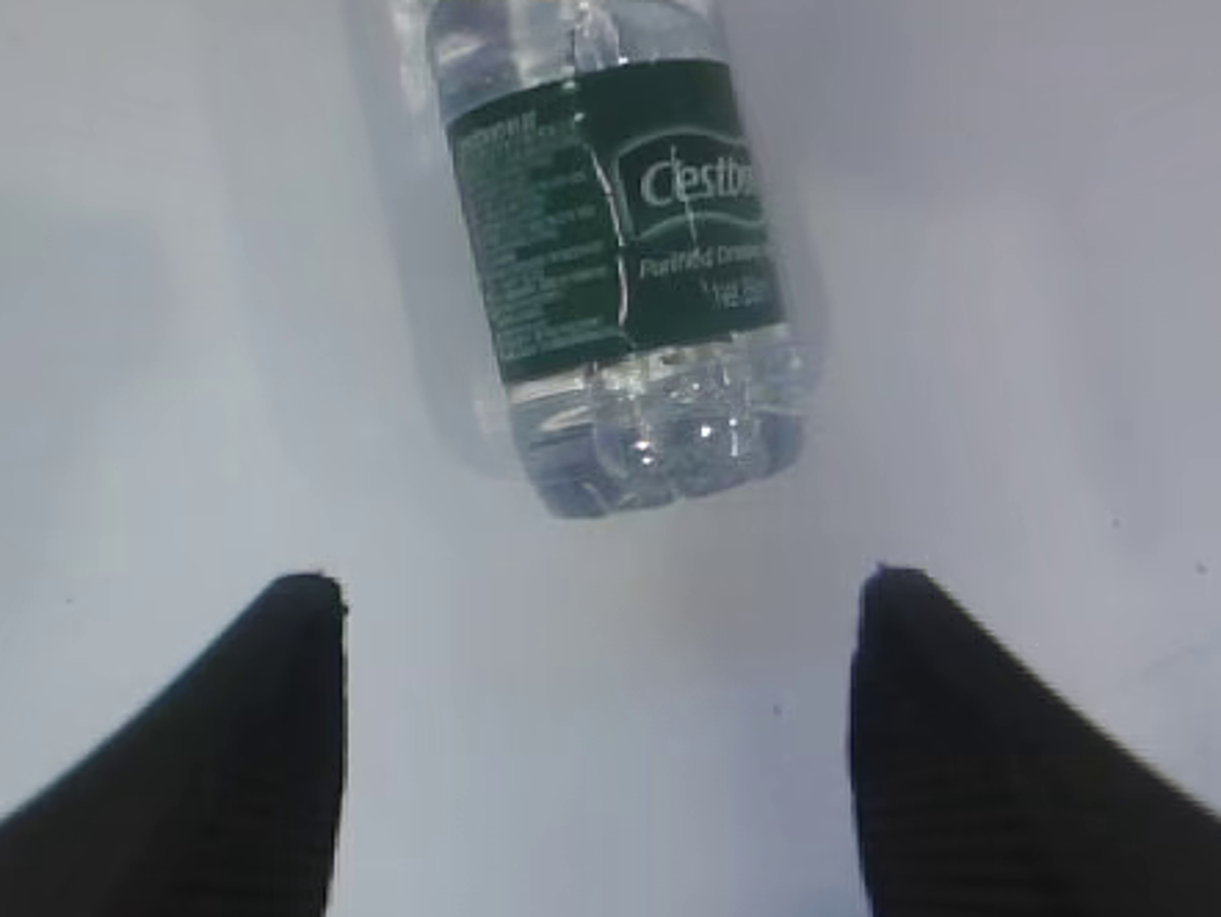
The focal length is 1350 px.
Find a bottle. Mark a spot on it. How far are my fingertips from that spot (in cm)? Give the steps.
Where the fingertips would meet: at (600, 670), depth ≈ 12.0 cm
Bottle: at (603, 156), depth ≈ 25.0 cm
Forward = object depth - fingertip depth = 25.0 - 12.0 = 13.0 cm
Right of the fingertips ≈ 0.3 cm
Down from the fingertips ≈ -6.1 cm
Distance = √(forward² + right² + down²) = √(13.0² + 0.3² + (-6.1)²) = 14.4 cm
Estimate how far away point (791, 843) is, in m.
0.302
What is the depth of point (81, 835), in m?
0.077
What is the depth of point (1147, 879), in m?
0.074
